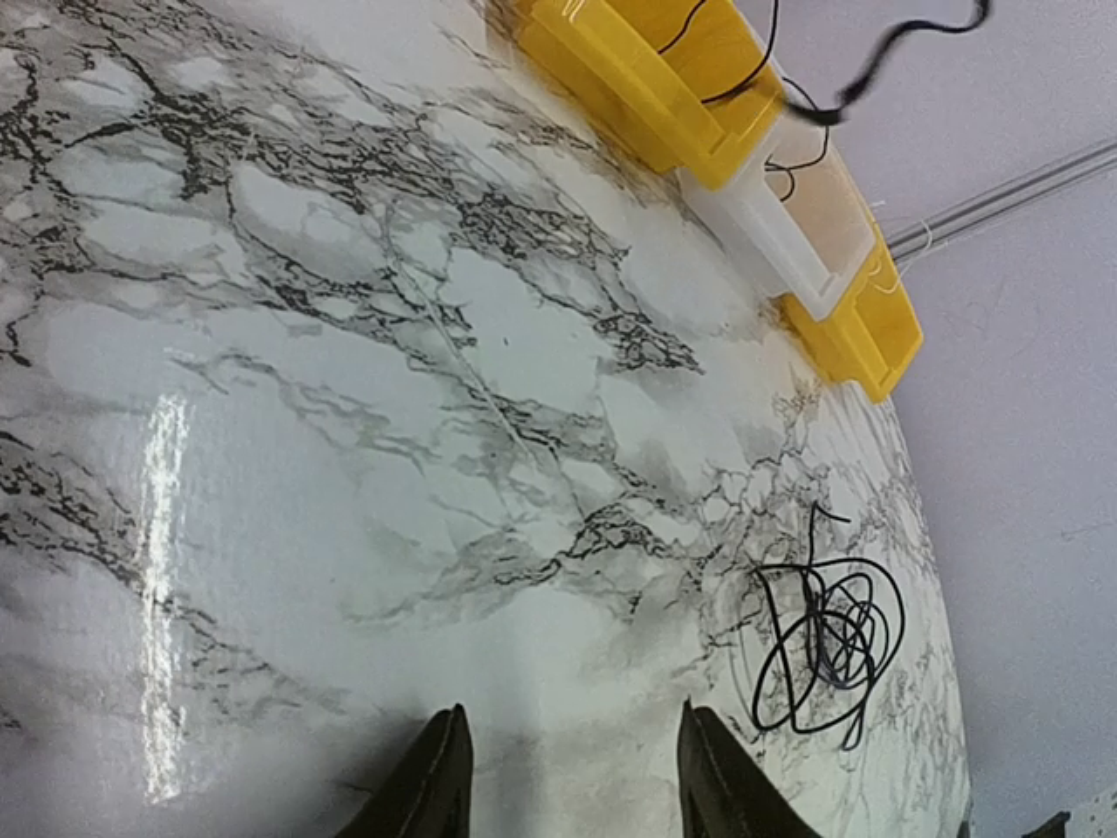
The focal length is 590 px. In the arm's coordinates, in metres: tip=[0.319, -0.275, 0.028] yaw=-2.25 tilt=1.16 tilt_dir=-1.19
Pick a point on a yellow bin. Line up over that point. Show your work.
Yellow bin: pixel (641, 95)
Spot straight below the gripper: (494, 734)
Offset right in the image ≈ 0.036 m
Offset up in the image ≈ 0.231 m
Image right, in the arm's axes = (cos(yaw), sin(yaw)) = (cos(-2.25), sin(-2.25)) = (-0.628, -0.778)
Image up, in the arm's axes = (-sin(yaw), cos(yaw)) = (0.778, -0.628)
Move = offset right × image right + offset up × image up = 0.036 × (-0.628, -0.778) + 0.231 × (0.778, -0.628) = (0.157, -0.173) m
Goal = tip + move = (0.319, -0.275) + (0.157, -0.173) = (0.476, -0.448) m
Length of the move = √(0.157² + (-0.173)²) = 0.234 m
Already lined up (within 0.02 m)? 0.234 ≥ 0.02, so no
